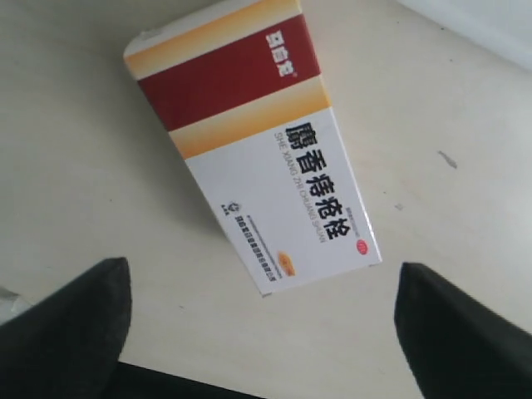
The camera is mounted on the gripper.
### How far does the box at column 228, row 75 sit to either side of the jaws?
13 mm left, roughly.

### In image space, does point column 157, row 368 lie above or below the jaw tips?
In the picture, point column 157, row 368 is below the jaw tips.

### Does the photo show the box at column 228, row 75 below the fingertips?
No.

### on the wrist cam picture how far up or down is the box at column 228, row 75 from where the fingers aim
Move 57 mm up.

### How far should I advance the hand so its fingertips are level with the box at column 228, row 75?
Roughly 36 mm ahead of the tips.

